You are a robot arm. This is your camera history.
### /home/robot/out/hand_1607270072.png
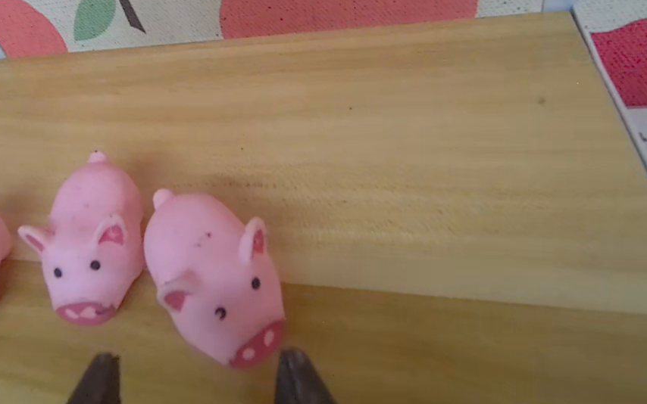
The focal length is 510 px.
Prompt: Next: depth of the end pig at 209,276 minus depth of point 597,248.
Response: -1.1 inches.

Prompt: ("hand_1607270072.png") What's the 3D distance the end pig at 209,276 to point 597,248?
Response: 4.0 inches.

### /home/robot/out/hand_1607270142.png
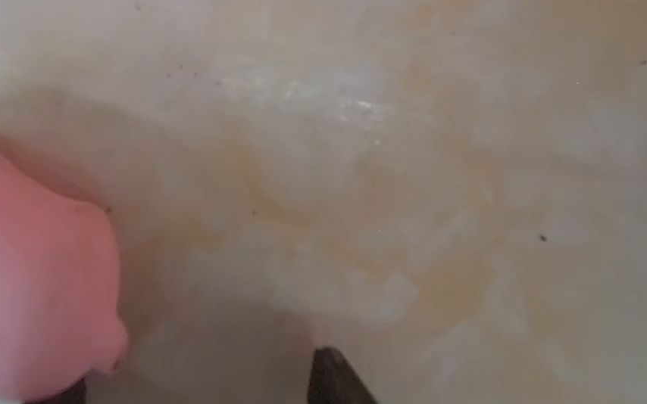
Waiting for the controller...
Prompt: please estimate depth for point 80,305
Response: 3.0 inches.

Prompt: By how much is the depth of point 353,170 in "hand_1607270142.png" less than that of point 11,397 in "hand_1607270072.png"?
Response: 1.6 inches.

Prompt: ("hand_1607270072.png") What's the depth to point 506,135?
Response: 7.3 inches.

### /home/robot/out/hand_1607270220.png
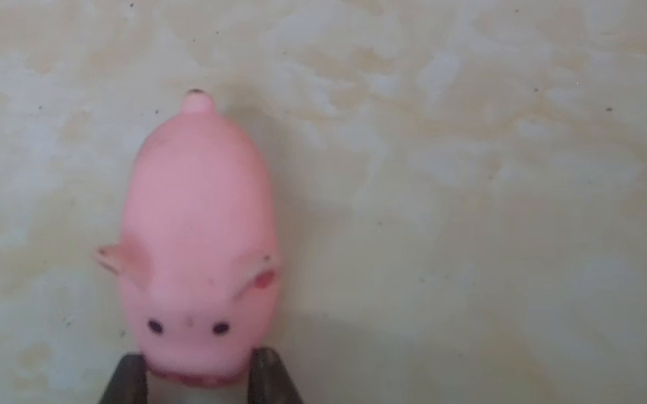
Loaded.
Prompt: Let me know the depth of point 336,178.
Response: 4.9 inches.

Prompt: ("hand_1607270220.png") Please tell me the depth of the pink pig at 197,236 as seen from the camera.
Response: 3.5 inches.

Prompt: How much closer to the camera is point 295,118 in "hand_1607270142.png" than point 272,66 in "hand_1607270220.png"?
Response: 1.3 inches.

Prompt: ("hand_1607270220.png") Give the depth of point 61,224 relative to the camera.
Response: 4.5 inches.

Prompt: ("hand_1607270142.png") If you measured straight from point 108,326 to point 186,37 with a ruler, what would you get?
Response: 1.9 inches.

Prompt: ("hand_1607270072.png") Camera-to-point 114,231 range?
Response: 5.7 inches.

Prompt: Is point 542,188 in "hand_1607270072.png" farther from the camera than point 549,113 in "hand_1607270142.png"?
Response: Yes.

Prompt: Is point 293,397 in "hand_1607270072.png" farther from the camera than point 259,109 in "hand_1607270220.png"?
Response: No.

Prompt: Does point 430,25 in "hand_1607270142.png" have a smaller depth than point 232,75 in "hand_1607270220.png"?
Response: Yes.

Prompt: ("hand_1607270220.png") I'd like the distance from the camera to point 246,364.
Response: 3.9 inches.

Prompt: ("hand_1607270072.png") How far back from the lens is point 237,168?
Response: 7.4 inches.

